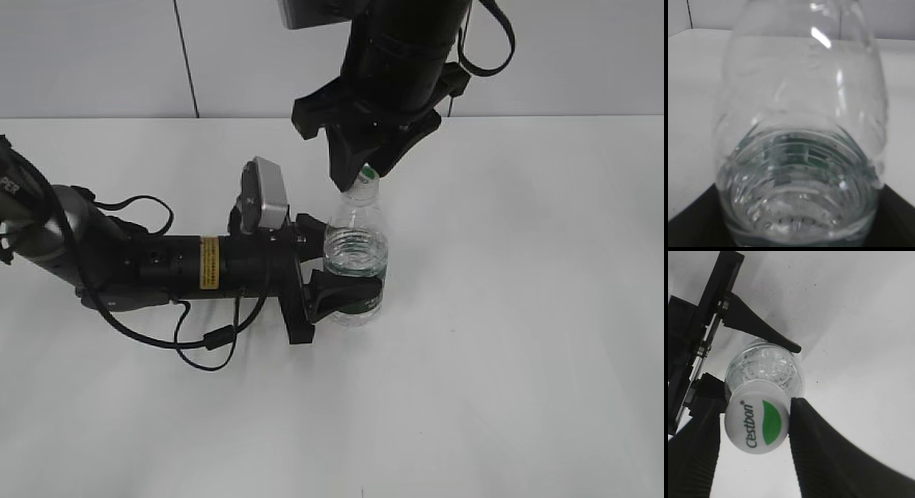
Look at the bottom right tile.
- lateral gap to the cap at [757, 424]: Right by 0.1 cm.
